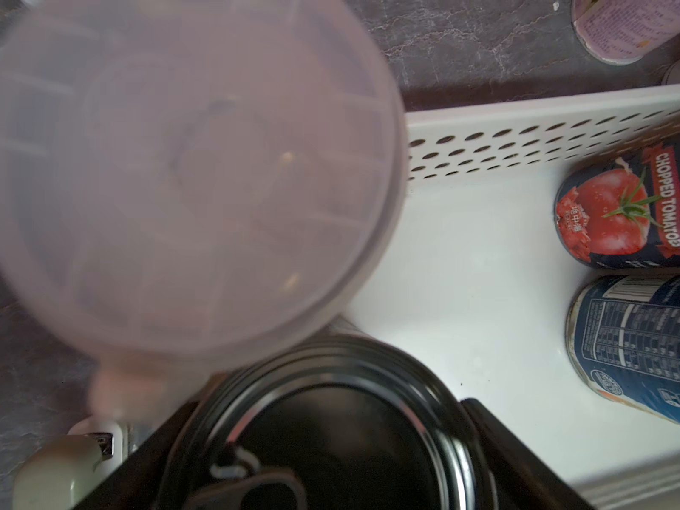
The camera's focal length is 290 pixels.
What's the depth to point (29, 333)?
around 16.0 centimeters
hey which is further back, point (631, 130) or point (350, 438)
point (631, 130)
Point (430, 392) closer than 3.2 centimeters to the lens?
no
